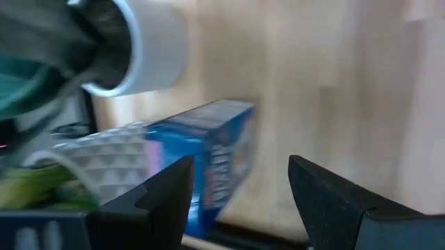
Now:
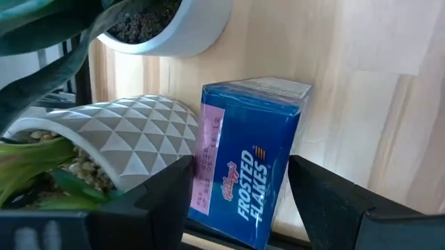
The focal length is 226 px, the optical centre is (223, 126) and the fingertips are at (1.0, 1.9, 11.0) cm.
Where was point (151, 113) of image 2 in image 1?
[131, 138]
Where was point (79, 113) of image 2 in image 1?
[74, 144]
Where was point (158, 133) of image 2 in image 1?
[133, 153]
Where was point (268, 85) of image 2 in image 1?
[206, 113]
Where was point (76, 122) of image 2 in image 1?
[70, 151]
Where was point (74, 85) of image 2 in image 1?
[85, 119]
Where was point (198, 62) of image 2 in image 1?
[174, 90]
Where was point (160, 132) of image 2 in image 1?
[135, 152]
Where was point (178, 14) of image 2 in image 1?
[135, 61]
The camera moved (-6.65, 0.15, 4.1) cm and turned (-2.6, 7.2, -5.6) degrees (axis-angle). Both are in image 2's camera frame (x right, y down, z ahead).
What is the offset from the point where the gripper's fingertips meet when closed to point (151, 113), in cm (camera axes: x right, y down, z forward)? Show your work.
Same point in image 1: (131, 138)
Lens distortion: small
Without the rotation = (131, 138) rotated by (2.6, -7.2, 5.6) degrees = (96, 117)
Parallax in x = 96 - 151 = -55 px
Pixels from centre = 96 - 223 = -127 px
Depth = (focal length * move right - pixels from centre * move ahead) / parallax = (226 * (-6.65) - (-127) * 4.1) / (-55) = (-1502.9 - (-520.7)) / (-55) = -982.2 / (-55) = 17.9 cm
Right of the camera = (x - centre x) * depth / focal length = (151 - 223) * 17.9 / 226 = -5.7 cm
Down from the camera = (y - centre y) * depth / focal length = (113 - 126) * 17.9 / 226 = -1.0 cm
From the fingertips = (right, down, depth) - fingertips = (-5.7, -1.0, 17.9) - (1.0, 1.9, 11.0) = (-6.7, -2.9, 6.9) cm
Between the fingers? no
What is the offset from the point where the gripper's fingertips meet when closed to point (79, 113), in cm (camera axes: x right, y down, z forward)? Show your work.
Same point in image 1: (74, 144)
Lens distortion: small
Without the rotation = (74, 144) rotated by (2.6, -7.2, 5.6) degrees = (29, 117)
Parallax in x = 29 - 79 = -50 px
Pixels from centre = 29 - 223 = -194 px
Depth = (focal length * move right - pixels from centre * move ahead) / parallax = (226 * (-6.65) - (-194) * 4.1) / (-50) = (-1502.9 - (-795.4)) / (-50) = -707.5 / (-50) = 14.2 cm
Right of the camera = (x - centre x) * depth / focal length = (79 - 223) * 14.2 / 226 = -9.0 cm
Down from the camera = (y - centre y) * depth / focal length = (113 - 126) * 14.2 / 226 = -0.8 cm
From the fingertips = (right, down, depth) - fingertips = (-9.0, -0.8, 14.2) - (1.0, 1.9, 11.0) = (-10.0, -2.7, 3.2) cm
Between the fingers? no
